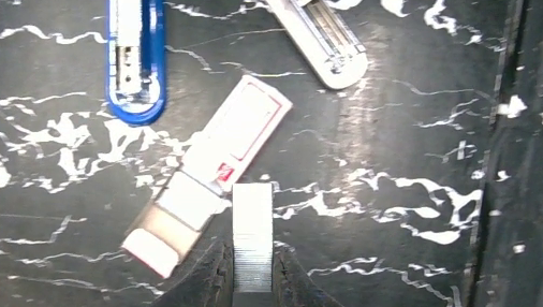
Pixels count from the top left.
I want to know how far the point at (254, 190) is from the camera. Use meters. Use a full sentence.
Looking through the camera, the point at (254, 190) is about 0.143 meters away.
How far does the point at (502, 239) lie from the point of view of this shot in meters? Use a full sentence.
The distance from the camera to the point at (502, 239) is 0.315 meters.
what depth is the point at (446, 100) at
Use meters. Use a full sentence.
The point at (446, 100) has a depth from the camera of 0.314 meters.
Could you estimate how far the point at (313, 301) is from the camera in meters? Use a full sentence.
From the viewpoint of this photo, the point at (313, 301) is 0.094 meters away.
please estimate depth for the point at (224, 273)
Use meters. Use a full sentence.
The distance between the lens and the point at (224, 273) is 0.113 meters.
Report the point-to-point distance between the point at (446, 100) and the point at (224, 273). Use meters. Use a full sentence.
A straight line from the point at (446, 100) to the point at (224, 273) would be 0.247 meters long.
